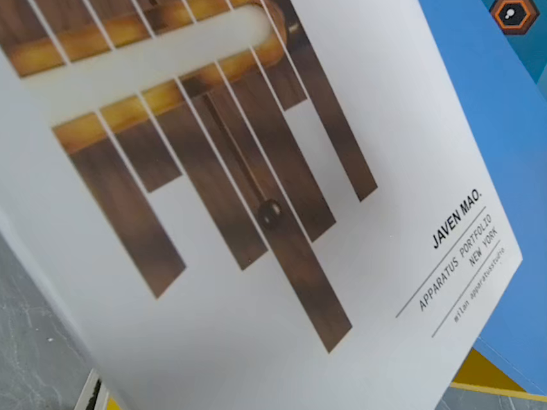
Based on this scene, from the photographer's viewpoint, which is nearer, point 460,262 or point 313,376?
point 313,376

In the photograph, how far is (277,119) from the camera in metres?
0.139

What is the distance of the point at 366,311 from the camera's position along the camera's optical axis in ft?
0.481

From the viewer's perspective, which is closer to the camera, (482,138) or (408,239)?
(408,239)

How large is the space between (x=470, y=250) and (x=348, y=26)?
10.3cm

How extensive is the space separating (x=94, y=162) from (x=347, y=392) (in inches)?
3.82

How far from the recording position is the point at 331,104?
0.497ft

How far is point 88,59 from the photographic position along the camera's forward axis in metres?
0.114

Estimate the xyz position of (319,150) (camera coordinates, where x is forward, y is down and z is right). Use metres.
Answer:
(0.146, -0.017, 0.016)

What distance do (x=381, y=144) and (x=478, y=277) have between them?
75 mm

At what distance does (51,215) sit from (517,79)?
0.304 m

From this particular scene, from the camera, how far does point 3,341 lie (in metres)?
0.240

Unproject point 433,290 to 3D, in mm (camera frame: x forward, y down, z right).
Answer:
(164, 32, 64)

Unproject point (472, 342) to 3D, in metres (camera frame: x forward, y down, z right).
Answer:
(0.172, 0.054, 0.084)

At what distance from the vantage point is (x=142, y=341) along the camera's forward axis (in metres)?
0.113

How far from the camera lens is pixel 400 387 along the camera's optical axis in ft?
0.489

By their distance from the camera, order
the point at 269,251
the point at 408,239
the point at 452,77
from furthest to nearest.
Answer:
1. the point at 452,77
2. the point at 408,239
3. the point at 269,251

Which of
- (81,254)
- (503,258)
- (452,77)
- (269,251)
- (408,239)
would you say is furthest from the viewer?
(452,77)

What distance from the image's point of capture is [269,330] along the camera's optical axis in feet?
0.421

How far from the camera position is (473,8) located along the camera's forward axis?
26.8cm

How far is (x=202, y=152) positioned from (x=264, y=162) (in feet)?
0.063

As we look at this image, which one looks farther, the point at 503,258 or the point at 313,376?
the point at 503,258

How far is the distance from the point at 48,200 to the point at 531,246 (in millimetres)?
272
